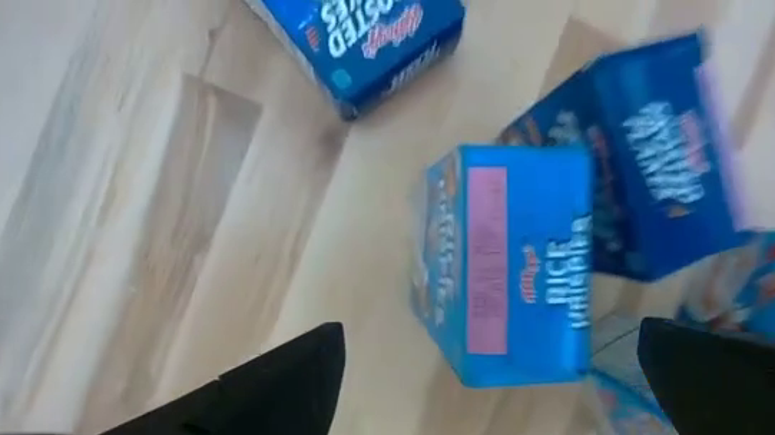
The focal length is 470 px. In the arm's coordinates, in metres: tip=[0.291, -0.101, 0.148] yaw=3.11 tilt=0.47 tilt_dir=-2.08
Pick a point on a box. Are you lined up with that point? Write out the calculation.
Box: pixel (503, 198)
Going straight down, the gripper lands at: (463, 334)
Offset right in the picture ≈ 0.010 m
Offset up in the picture ≈ 0.038 m
Picture right, in the arm's axes = (cos(yaw), sin(yaw)) = (cos(3.11), sin(3.11)) = (-1.000, 0.032)
Picture up, in the arm's axes = (-sin(yaw), cos(yaw)) = (-0.032, -1.000)
Move = offset right × picture right + offset up × picture up = 0.010 × (-1.000, 0.032) + 0.038 × (-0.032, -1.000) = (-0.011, -0.038) m
New position = tip + move = (0.291, -0.101) + (-0.011, -0.038) = (0.280, -0.139) m
Length of the move = √((-0.011)² + (-0.038)²) = 0.040 m
Lined up (within 0.02 m)? 0.040 ≥ 0.02, so no
